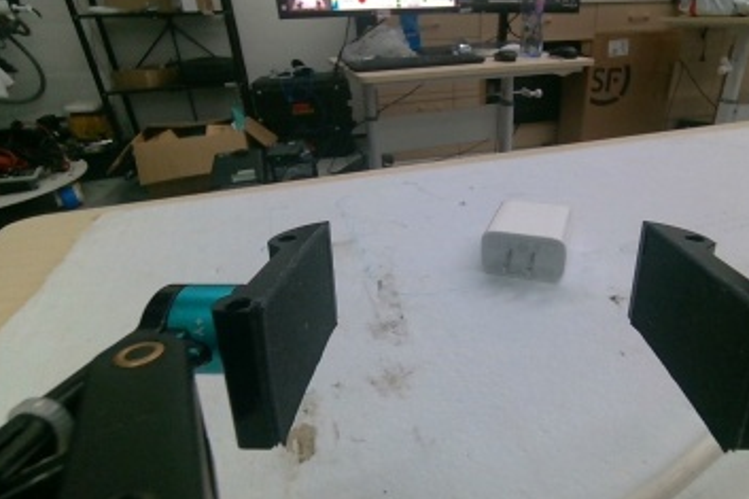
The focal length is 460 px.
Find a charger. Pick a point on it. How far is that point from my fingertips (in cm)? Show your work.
Where the fingertips would meet: pixel (483, 278), depth: about 11.4 cm
Charger: pixel (523, 241), depth: about 25.4 cm
Forward = object depth - fingertip depth = 25.4 - 11.4 = 14.0 cm
Right of the fingertips: about 3.4 cm
Down from the fingertips: about -1.1 cm
Straight-line distance = sqrt(forward^2 + right^2 + down^2) = sqrt(14.0^2 + 3.4^2 + (-1.1)^2) = 14.4 cm
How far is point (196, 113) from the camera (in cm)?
275.1
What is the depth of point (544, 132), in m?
2.737
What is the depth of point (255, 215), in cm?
35.6
